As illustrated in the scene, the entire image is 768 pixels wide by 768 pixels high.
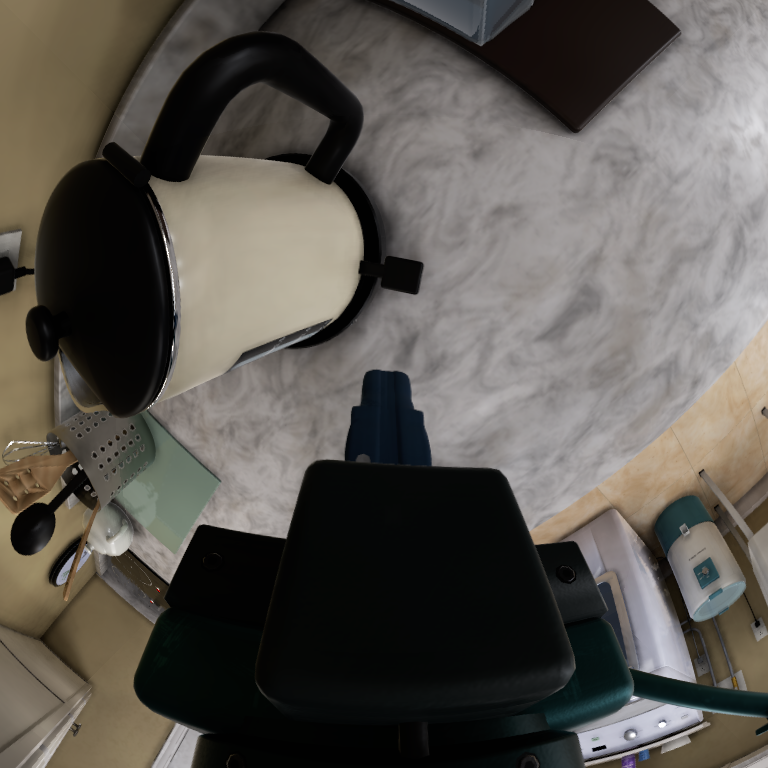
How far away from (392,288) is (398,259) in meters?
0.02

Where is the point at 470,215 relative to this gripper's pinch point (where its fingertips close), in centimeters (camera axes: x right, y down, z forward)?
(7.1, -14.0, 8.6)

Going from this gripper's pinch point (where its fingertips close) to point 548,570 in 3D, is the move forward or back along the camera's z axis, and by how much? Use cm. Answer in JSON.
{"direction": "back", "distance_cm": 11.4}

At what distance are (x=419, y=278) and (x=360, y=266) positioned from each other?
0.151 feet

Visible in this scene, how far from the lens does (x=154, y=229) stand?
0.09 metres

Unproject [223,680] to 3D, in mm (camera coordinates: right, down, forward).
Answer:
(-23, 42, 32)

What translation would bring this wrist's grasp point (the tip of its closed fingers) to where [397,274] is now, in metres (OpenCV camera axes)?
(0.009, -0.083, 0.080)

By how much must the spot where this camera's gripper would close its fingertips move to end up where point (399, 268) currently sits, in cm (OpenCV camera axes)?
(1.1, -8.7, 7.7)

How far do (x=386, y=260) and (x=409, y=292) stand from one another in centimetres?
3.0

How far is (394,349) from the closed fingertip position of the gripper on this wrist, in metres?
0.15

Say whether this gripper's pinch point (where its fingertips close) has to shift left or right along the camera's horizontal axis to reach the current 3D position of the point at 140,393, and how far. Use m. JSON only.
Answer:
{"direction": "left", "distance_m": 0.097}

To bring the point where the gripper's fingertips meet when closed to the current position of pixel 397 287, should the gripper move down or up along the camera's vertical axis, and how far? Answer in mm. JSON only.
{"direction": "up", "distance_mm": 74}

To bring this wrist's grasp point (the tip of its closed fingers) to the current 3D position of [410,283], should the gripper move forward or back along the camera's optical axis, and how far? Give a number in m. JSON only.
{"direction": "forward", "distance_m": 0.080}

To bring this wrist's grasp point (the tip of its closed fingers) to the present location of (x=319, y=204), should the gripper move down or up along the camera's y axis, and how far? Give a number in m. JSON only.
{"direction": "up", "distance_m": 0.113}

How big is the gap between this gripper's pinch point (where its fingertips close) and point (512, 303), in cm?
16.9

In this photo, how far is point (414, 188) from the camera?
0.834ft

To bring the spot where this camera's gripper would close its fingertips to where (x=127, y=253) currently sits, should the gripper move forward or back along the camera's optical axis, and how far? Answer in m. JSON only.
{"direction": "back", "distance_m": 0.082}

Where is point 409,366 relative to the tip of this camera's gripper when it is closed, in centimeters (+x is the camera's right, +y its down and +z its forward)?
(2.3, -1.7, 15.2)

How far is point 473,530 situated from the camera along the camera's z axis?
3.9 cm

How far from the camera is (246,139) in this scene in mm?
257
